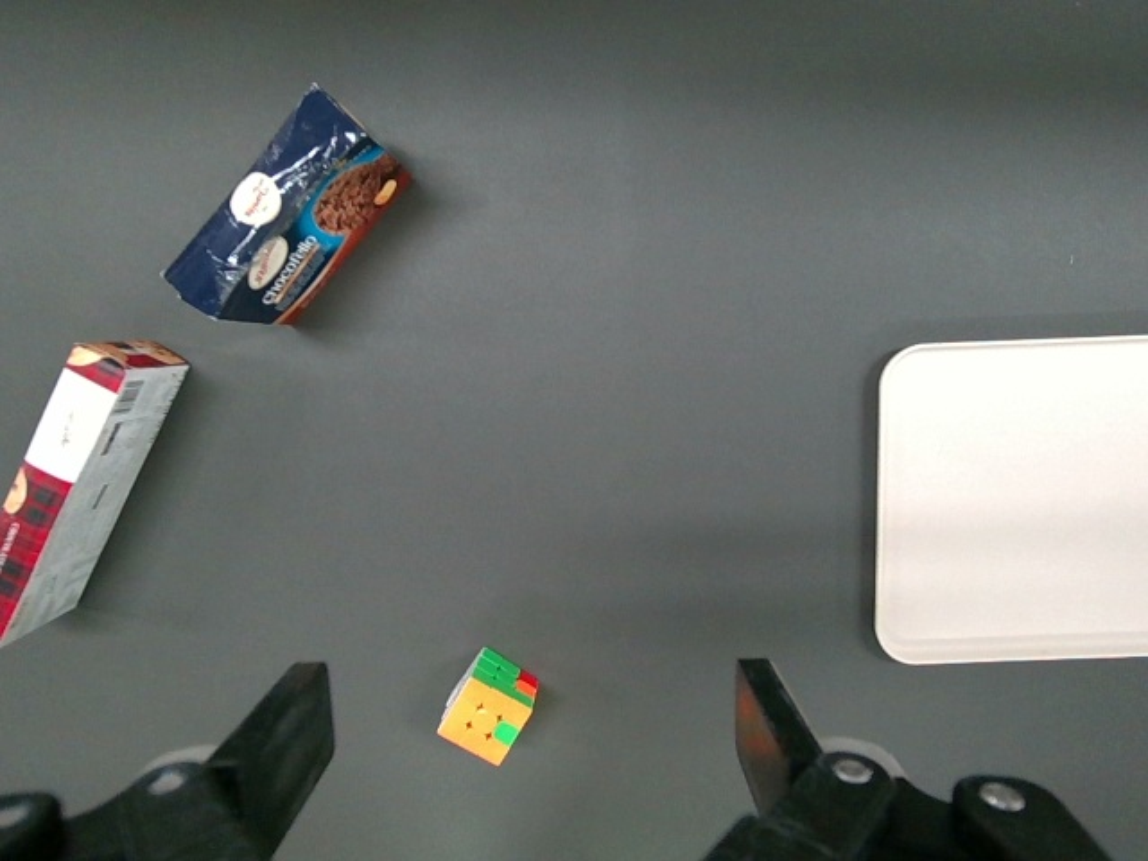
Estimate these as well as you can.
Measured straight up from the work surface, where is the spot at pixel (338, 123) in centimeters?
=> 11
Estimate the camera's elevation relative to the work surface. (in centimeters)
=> 56
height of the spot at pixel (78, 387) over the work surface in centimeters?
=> 8
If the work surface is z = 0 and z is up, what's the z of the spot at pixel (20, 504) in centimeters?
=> 8
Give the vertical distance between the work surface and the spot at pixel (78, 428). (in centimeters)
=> 8
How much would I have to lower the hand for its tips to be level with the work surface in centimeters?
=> 40
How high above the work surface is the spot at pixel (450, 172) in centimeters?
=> 0
